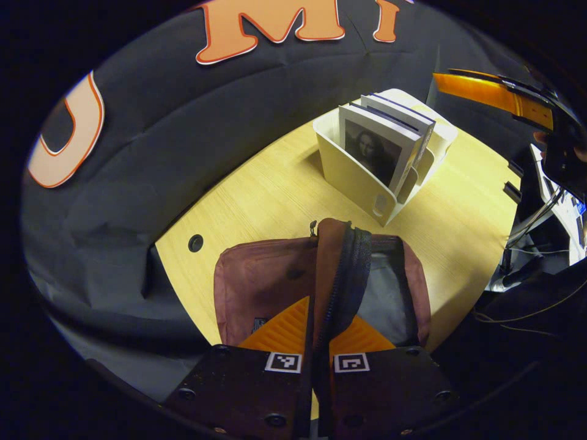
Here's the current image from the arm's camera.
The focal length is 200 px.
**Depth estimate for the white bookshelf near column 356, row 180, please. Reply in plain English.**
Relative to the camera, the white bookshelf near column 356, row 180 sits at a depth of 358 millimetres.

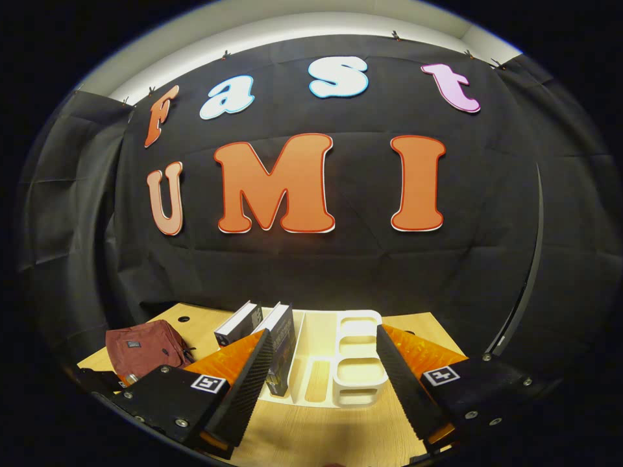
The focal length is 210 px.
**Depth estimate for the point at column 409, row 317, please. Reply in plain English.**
Relative to the camera, the point at column 409, row 317 sits at a depth of 625 millimetres.

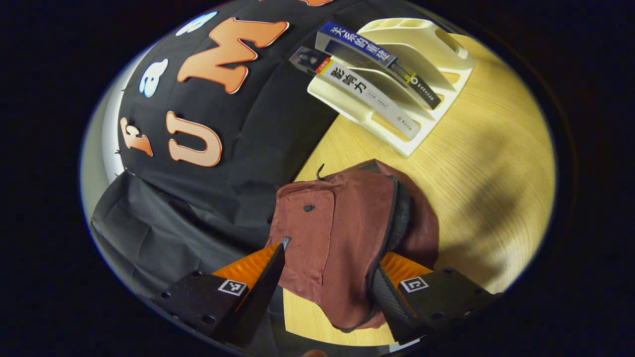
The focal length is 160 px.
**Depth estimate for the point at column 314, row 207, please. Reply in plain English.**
Relative to the camera, the point at column 314, row 207 sits at a depth of 332 millimetres.

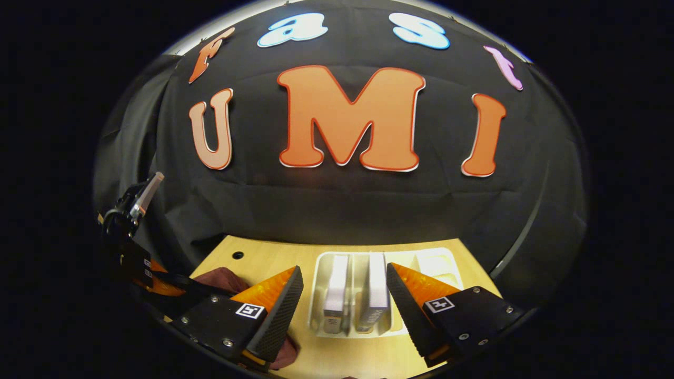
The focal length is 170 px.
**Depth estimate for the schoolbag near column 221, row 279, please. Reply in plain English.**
Relative to the camera, the schoolbag near column 221, row 279 sits at a depth of 327 millimetres.

